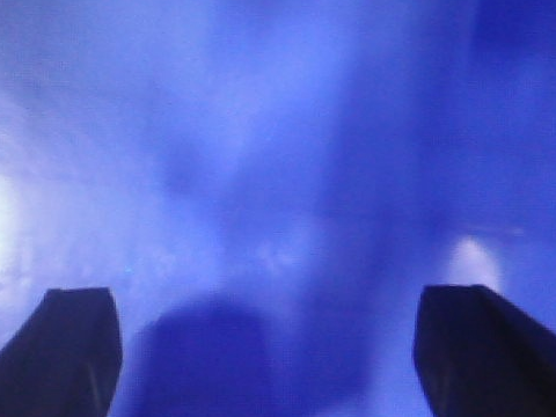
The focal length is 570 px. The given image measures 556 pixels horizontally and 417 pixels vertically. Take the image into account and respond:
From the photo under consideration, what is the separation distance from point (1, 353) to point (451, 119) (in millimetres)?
148

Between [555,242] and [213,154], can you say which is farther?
[555,242]

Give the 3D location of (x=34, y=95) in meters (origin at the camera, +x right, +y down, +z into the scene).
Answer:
(-0.071, -0.033, 0.164)

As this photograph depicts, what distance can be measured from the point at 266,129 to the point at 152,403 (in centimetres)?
9.7

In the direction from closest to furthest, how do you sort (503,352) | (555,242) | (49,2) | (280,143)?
(503,352), (49,2), (280,143), (555,242)

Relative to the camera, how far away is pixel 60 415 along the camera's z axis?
0.256 feet

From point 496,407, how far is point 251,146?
0.377ft

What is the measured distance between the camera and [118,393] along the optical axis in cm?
18.8

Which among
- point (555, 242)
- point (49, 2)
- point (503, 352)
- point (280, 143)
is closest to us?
point (503, 352)

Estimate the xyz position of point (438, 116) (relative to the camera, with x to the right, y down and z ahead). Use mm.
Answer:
(52, -30, 187)

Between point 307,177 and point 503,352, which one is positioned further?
point 307,177

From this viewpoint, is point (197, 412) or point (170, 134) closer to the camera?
point (170, 134)

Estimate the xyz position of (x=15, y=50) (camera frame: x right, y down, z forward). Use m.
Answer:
(-0.075, -0.045, 0.160)

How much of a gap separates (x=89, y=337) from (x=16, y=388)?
0.050ft

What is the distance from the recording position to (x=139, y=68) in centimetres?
16.7

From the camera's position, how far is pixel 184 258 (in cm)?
18.4

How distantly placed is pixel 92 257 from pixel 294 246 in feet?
0.210

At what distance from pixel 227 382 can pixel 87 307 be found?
0.102 metres

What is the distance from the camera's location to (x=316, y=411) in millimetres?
202

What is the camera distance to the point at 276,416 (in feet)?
0.656

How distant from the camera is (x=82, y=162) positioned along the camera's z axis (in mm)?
171

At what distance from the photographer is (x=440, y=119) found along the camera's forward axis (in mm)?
187

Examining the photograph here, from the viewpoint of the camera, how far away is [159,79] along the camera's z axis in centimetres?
16.9
